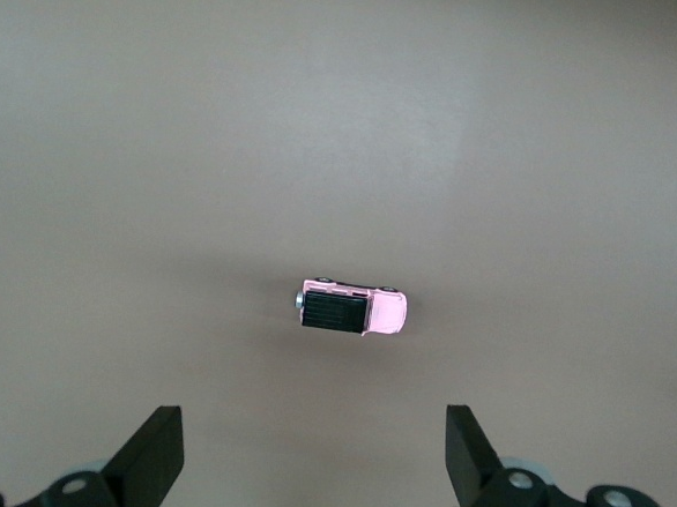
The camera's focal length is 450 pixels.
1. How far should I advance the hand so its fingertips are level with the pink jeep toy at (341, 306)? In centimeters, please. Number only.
34.0
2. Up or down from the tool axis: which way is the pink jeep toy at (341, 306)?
down
